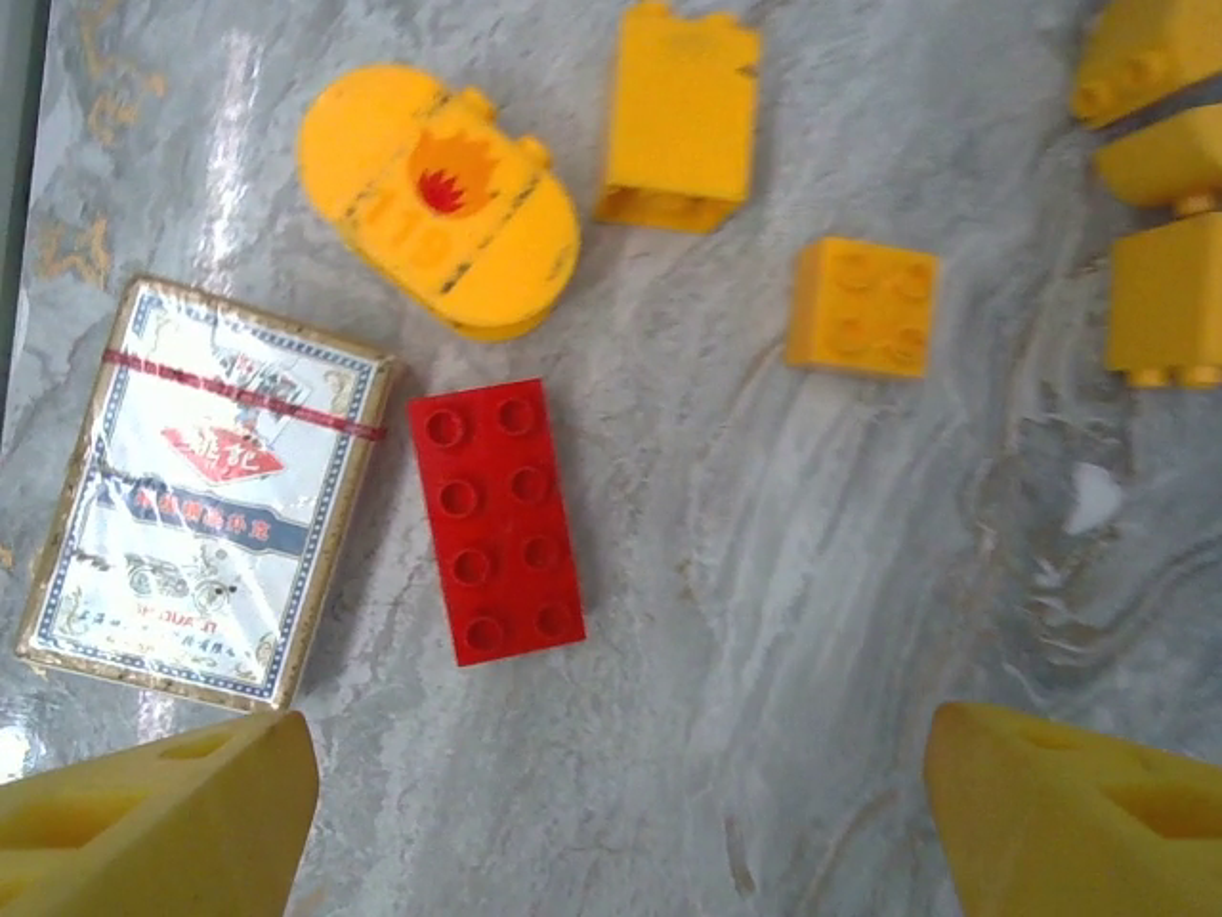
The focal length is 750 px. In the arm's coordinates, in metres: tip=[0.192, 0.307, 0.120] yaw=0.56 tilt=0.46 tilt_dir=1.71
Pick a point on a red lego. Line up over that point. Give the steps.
Red lego: at (485, 453)
Spot straight below the gripper: (548, 601)
Error right in the image ~ -0.014 m
Error up in the image ~ 0.035 m
Image right, in the arm's axes = (cos(yaw), sin(yaw)) = (cos(0.56), sin(0.56)) = (0.847, 0.531)
Image up, in the arm's axes = (-sin(yaw), cos(yaw)) = (-0.531, 0.847)
Move = error right * image right + error up * image up = -0.014 * (0.847, 0.531) + 0.035 * (-0.531, 0.847) = (-0.030, 0.022) m
Target = tip + move = (0.192, 0.307) + (-0.030, 0.022) = (0.162, 0.329) m
Length of the move = sqrt((-0.030)**2 + 0.022**2) = 0.037 m
Lined up before the move (within 0.02 m)? 0.037 >= 0.02, so no
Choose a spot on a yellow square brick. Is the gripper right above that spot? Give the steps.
Yellow square brick: at (863, 295)
Spot straight below the gripper: (548, 601)
Error right in the image ~ 0.081 m
Error up in the image ~ 0.073 m
Image right, in the arm's axes = (cos(yaw), sin(yaw)) = (cos(0.56), sin(0.56)) = (0.847, 0.531)
Image up, in the arm's axes = (-sin(yaw), cos(yaw)) = (-0.531, 0.847)
Move = error right * image right + error up * image up = 0.081 * (0.847, 0.531) + 0.073 * (-0.531, 0.847) = (0.030, 0.105) m
Target = tip + move = (0.192, 0.307) + (0.030, 0.105) = (0.222, 0.412) m
Length of the move = sqrt(0.030**2 + 0.105**2) = 0.109 m
Lined up (within 0.02 m)? 0.109 >= 0.02, so no
